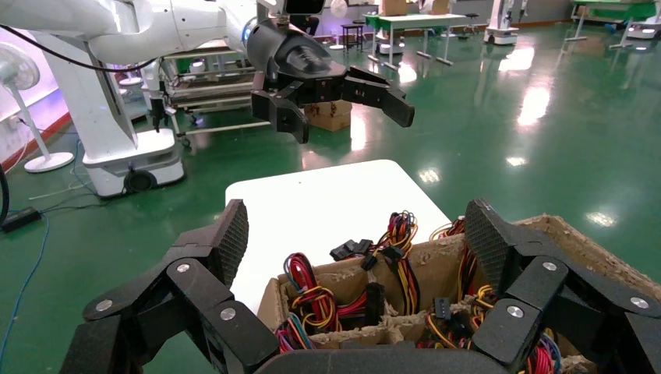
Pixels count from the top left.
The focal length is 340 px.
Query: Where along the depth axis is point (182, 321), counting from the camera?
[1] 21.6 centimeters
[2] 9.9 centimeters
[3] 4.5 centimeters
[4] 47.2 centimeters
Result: 2
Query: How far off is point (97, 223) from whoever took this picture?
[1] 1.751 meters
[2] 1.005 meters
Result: 1
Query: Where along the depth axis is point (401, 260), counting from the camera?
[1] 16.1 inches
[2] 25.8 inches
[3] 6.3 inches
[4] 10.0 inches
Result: 1
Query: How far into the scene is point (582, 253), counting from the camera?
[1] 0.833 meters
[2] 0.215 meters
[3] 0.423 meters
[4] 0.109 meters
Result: 3
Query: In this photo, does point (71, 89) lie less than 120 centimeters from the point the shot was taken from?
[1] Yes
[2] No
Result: 2
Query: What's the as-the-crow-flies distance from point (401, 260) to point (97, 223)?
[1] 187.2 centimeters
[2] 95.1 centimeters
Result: 1
